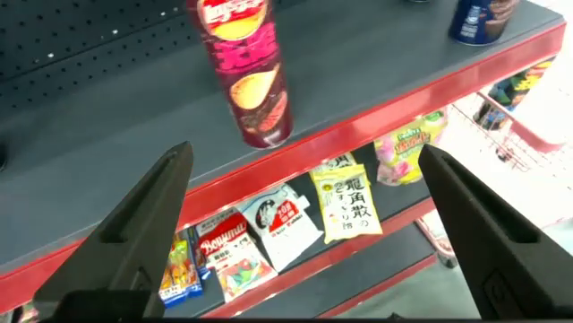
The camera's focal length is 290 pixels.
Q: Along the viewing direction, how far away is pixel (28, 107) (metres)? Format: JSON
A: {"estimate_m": 0.47}
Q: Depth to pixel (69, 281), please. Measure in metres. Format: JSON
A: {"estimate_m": 0.07}
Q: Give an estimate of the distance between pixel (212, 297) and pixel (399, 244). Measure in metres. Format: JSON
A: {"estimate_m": 0.69}
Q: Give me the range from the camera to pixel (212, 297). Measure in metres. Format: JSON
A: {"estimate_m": 0.66}
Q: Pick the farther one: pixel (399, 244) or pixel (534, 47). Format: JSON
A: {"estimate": "pixel (399, 244)"}
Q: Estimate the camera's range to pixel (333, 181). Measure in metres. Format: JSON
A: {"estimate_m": 0.75}
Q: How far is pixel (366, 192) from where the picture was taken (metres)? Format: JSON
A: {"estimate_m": 0.72}
